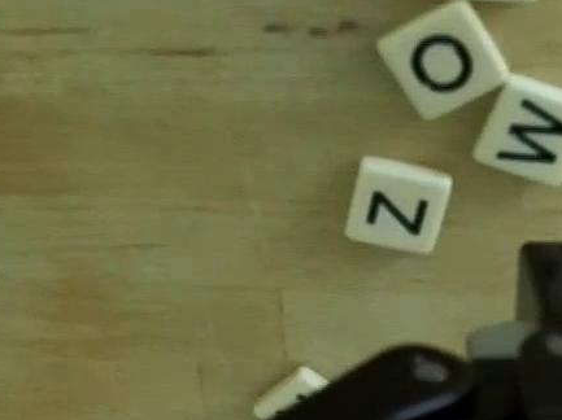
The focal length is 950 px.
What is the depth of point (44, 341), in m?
0.223
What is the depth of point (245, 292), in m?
0.212
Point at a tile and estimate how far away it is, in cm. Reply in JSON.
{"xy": [439, 52], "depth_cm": 17.3}
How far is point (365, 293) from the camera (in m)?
0.211
